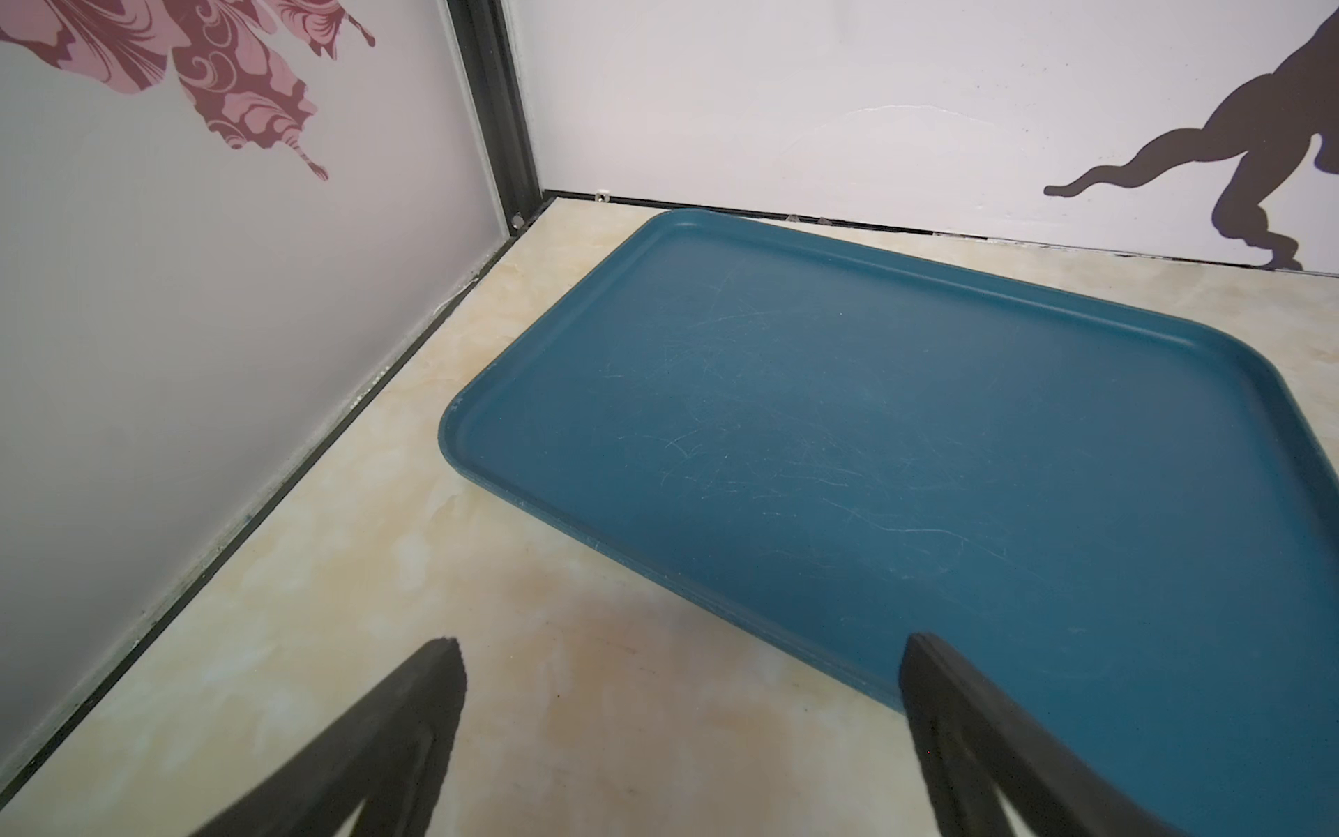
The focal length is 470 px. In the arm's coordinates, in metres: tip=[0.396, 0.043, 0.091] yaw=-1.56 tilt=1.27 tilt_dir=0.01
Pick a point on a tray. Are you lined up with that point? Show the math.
Tray: at (876, 446)
Where the gripper would land, going straight down: (677, 762)
Gap right in the image ≈ 0.102 m
Gap up in the image ≈ 0.120 m
Image right, in the arm's axes = (cos(yaw), sin(yaw)) = (cos(-1.56), sin(-1.56)) = (0.011, -1.000)
Image up, in the arm's axes = (-sin(yaw), cos(yaw)) = (1.000, 0.011)
Move = gap right × image right + gap up × image up = 0.102 × (0.011, -1.000) + 0.120 × (1.000, 0.011) = (0.121, -0.101) m
Target = tip + move = (0.396, 0.043) + (0.121, -0.101) = (0.517, -0.058) m
Distance to move = √(0.121² + (-0.101)²) = 0.158 m
Lined up (within 0.02 m)? 0.158 ≥ 0.02, so no
